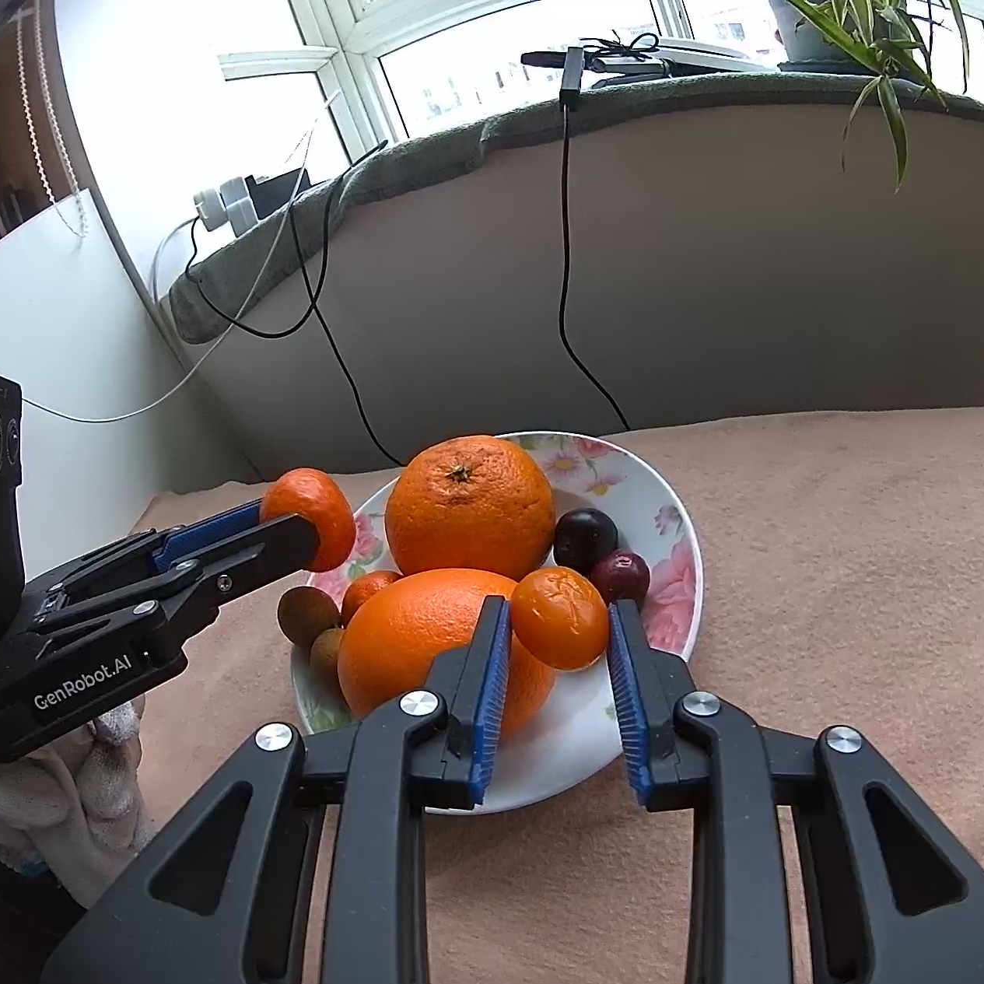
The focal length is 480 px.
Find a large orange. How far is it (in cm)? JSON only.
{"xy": [470, 503], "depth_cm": 17.6}
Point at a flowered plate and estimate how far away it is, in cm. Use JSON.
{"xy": [570, 739], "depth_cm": 13.8}
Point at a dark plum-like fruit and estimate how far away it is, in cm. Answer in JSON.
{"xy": [587, 535], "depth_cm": 18.2}
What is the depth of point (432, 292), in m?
0.356
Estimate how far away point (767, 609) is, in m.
0.171
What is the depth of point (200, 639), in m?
0.243
